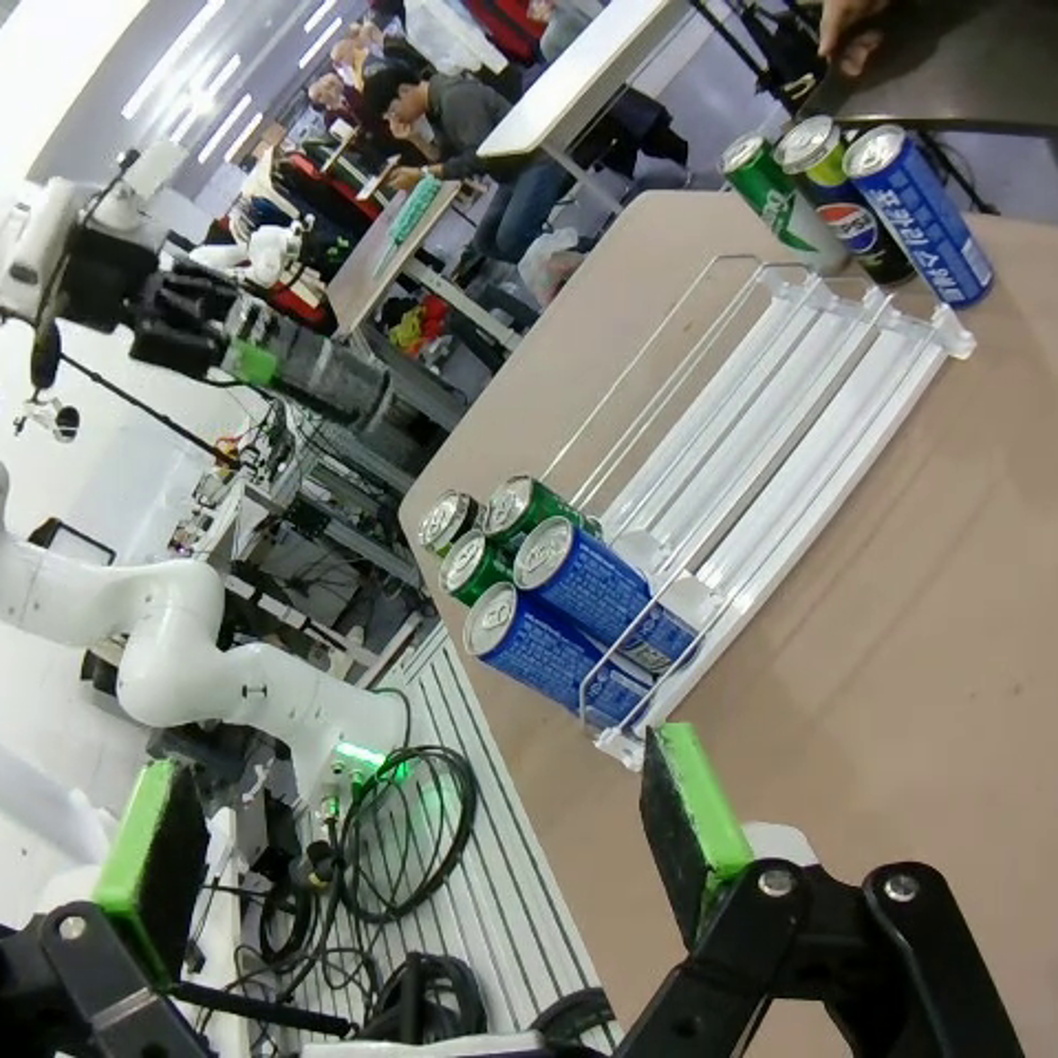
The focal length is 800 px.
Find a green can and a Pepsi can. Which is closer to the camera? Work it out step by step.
Green can: at (770, 192), depth ≈ 56.8 cm
Pepsi can: at (569, 571), depth ≈ 47.0 cm
Depths: 47.0 < 56.8
Closer: Pepsi can
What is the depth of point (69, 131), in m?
3.464
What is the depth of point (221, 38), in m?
4.042
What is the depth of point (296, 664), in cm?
103.5
